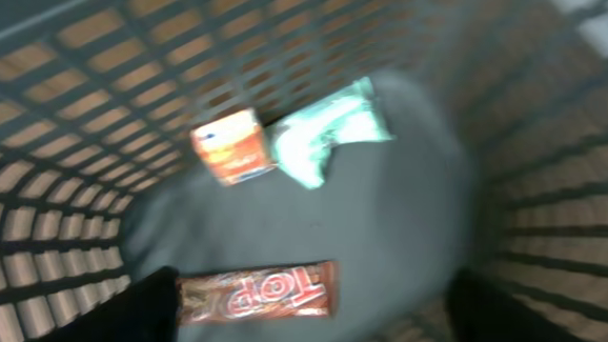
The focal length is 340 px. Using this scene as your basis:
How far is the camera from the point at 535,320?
6.3cm

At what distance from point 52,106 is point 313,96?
0.218m

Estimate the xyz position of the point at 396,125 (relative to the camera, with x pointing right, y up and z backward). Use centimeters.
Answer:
(9.9, 4.9, -36.5)

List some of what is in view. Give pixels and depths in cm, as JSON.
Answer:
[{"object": "orange carton", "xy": [228, 148], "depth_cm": 29.8}, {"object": "brown-and-red chocolate bar", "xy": [259, 293], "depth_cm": 32.3}, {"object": "mint-green packet", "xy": [326, 133], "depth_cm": 32.9}, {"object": "basket", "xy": [59, 133], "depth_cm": 22.4}]

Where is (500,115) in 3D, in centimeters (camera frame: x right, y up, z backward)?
(16.6, 4.7, -28.3)

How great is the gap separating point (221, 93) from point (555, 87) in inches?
9.50

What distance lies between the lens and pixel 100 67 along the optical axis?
193 millimetres

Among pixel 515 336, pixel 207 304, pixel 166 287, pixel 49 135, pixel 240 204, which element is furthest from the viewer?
pixel 240 204

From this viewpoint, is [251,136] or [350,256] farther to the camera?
[350,256]

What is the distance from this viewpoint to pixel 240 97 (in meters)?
0.287

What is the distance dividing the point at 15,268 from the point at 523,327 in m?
0.289

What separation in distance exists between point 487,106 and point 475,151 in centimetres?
5.5

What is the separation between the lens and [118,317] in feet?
0.224

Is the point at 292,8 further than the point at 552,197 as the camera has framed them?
No

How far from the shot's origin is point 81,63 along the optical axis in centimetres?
18.6

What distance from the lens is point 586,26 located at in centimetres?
19.1

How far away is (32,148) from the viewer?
0.224 meters

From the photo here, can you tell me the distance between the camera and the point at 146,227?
1.165ft
